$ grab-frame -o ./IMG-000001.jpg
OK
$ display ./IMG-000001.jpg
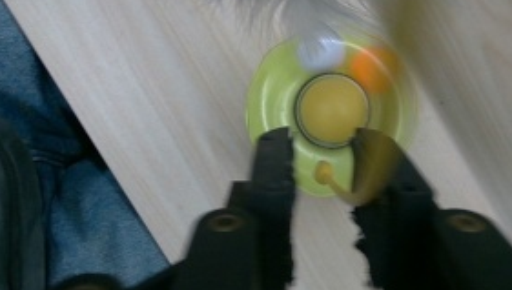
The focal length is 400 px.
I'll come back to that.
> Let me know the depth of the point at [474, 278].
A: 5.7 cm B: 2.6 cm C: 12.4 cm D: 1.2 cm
A
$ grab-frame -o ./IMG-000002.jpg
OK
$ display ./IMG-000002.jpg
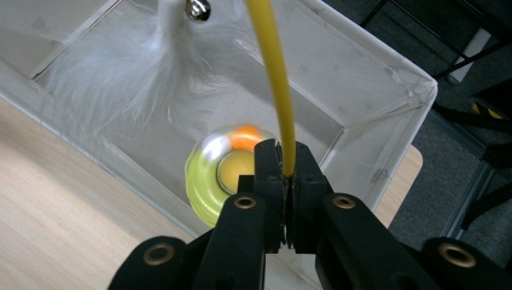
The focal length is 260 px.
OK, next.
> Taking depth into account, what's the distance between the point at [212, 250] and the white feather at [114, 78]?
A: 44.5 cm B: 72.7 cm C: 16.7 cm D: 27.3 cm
A
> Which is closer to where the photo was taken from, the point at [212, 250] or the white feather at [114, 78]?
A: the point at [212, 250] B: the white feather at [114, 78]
A
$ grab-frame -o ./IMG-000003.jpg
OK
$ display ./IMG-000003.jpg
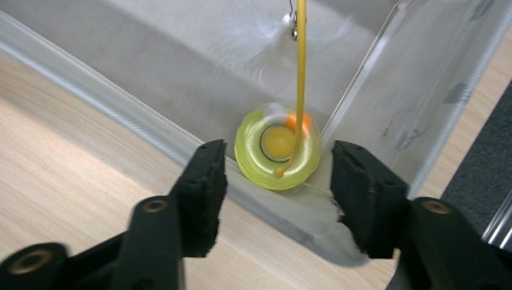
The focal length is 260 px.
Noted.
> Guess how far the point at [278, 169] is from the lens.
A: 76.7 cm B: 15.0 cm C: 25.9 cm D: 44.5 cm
C
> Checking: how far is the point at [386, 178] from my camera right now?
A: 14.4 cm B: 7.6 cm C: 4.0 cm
B
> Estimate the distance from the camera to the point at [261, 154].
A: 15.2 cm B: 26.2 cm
B
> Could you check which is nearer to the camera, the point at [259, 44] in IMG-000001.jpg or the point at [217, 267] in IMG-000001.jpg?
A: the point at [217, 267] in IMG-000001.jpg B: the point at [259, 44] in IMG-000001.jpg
A
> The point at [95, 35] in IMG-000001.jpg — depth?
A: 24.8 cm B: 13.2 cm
A
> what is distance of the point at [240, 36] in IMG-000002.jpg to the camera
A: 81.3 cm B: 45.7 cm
B
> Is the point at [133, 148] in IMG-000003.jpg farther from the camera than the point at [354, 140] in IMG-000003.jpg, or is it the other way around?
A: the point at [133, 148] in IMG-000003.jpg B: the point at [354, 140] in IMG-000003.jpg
A
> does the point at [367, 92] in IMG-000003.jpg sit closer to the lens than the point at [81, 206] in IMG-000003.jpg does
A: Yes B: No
A
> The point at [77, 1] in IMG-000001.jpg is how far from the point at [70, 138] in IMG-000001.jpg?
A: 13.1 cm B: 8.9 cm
A
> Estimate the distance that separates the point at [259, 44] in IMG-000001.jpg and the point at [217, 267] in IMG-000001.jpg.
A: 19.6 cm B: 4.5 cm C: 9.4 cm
A
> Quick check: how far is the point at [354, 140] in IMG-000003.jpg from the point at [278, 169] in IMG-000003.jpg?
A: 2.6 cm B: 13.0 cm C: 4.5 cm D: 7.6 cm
D
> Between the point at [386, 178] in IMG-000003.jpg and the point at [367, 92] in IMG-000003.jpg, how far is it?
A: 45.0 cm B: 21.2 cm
B
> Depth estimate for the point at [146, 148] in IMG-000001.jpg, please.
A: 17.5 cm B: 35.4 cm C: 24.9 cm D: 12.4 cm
C
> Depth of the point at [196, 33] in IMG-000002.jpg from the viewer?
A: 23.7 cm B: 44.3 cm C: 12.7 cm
B
